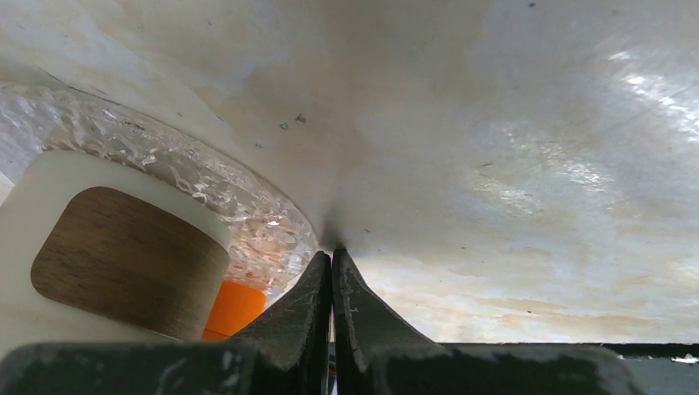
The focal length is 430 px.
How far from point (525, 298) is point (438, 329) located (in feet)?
0.281

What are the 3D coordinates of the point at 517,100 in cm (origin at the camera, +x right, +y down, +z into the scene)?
(2.4, -1.4, 6.2)

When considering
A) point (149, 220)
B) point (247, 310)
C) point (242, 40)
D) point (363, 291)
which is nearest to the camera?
point (242, 40)

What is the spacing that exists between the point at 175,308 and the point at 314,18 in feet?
0.326

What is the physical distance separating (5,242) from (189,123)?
0.066 metres

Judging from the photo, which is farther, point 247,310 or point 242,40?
point 247,310

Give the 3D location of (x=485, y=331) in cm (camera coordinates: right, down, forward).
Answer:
(6.1, 6.0, 19.5)

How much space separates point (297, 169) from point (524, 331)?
128 millimetres

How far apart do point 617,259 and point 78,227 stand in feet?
0.445

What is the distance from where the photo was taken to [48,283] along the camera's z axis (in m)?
0.110

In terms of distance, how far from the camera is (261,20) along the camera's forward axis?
0.202 feet

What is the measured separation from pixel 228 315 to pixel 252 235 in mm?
63

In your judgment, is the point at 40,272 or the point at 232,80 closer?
the point at 232,80

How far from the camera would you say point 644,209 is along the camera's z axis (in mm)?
77

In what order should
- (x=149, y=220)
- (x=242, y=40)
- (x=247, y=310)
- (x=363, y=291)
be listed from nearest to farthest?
(x=242, y=40) < (x=363, y=291) < (x=149, y=220) < (x=247, y=310)

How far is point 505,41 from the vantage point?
0.176ft

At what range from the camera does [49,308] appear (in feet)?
0.357

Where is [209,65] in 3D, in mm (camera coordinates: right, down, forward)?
(-24, -23, 74)

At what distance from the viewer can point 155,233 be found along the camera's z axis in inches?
4.88

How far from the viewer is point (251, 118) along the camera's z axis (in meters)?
0.086

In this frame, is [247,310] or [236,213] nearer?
[236,213]

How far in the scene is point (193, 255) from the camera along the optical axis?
132 millimetres

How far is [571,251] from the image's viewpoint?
10.0 cm
